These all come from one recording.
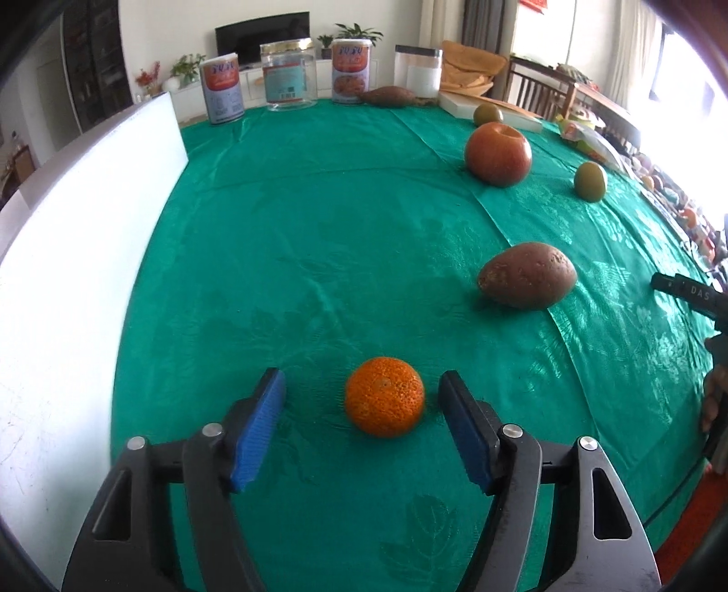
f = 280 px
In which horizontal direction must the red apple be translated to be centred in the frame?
left
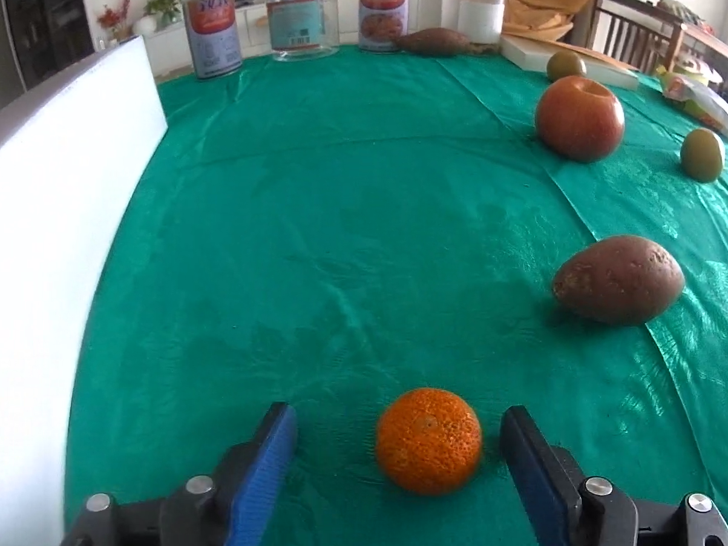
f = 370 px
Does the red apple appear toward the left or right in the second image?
right
